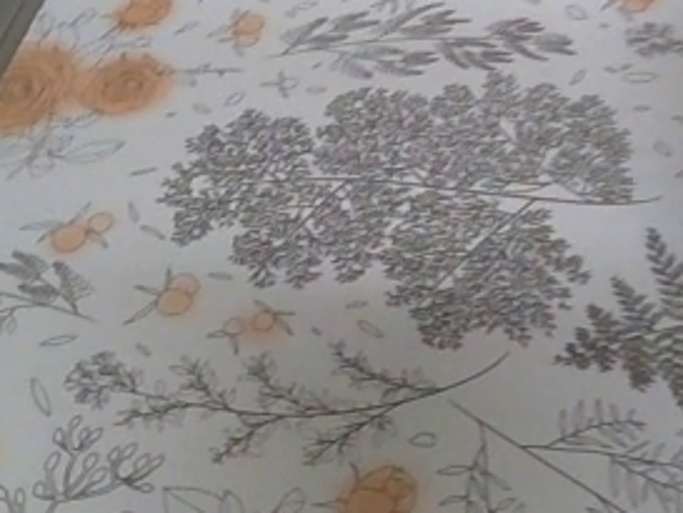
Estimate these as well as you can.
Where along the depth axis is the surface at (606,334), counting from the camera?
Approximately 0.279 m.
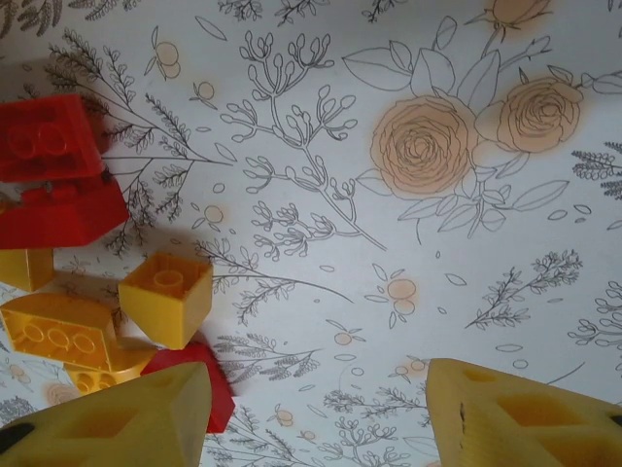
Where along the depth axis is the surface at (593,110), counting from the camera?
Approximately 0.131 m.
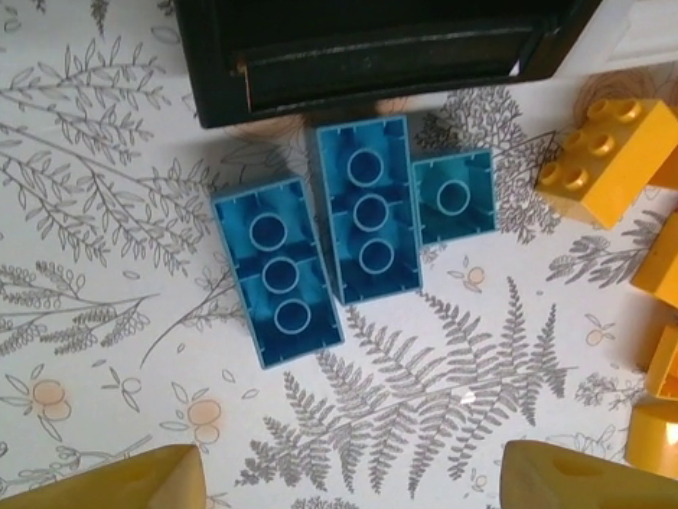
Where along the depth axis is the surface at (38,505), counting from the camera?
Approximately 0.071 m.
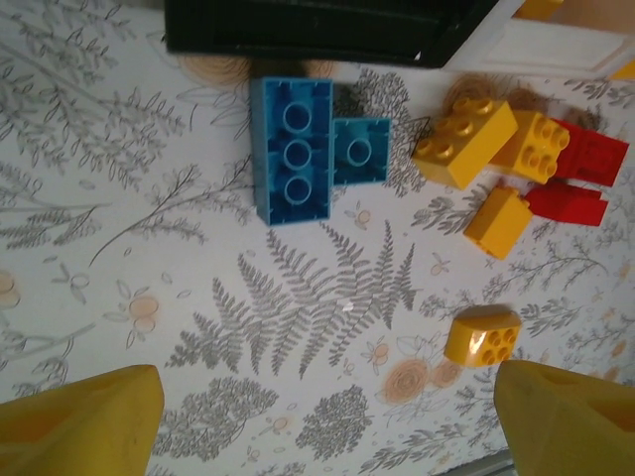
Where along the depth axis is the surface at (475,173), counting from the camera?
Approximately 0.207 m.
